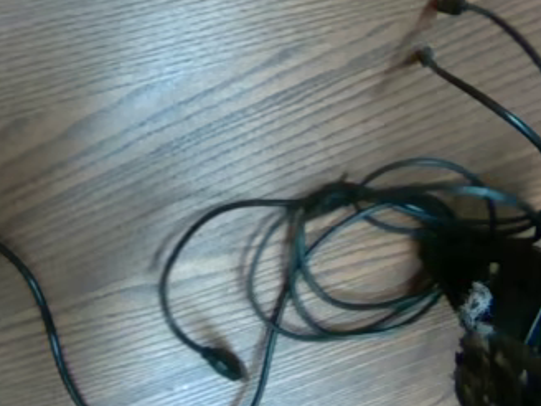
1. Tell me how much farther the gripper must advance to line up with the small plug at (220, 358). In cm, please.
19.8
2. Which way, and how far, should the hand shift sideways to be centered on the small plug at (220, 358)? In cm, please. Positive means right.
-0.5
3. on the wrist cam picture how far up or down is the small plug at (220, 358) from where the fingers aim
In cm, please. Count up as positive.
-21.6
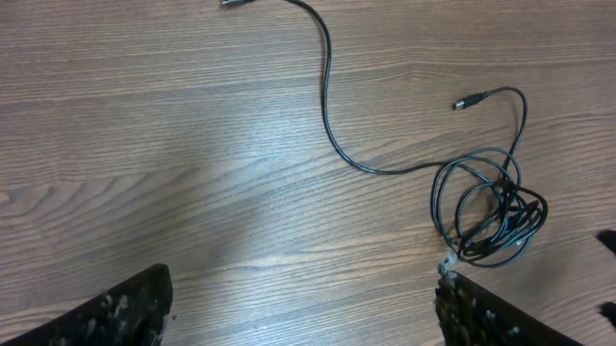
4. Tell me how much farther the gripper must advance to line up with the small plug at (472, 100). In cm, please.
37.8
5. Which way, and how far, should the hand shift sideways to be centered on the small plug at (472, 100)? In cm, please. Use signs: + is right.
+23.4
